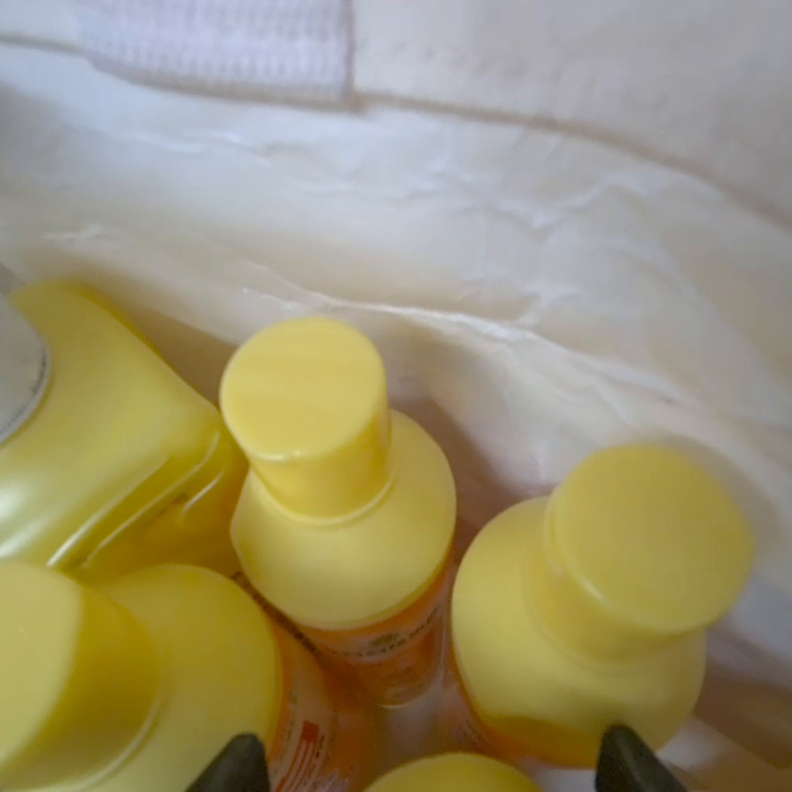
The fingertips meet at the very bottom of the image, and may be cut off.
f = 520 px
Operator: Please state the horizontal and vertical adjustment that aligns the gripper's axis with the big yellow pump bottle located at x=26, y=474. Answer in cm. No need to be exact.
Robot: Aligning the claw with the big yellow pump bottle located at x=26, y=474 in the gripper's own frame takes 8 centimeters to the left and 4 centimeters up.
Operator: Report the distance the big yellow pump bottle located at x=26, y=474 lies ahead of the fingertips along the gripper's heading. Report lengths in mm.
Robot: Around 25 millimeters forward.
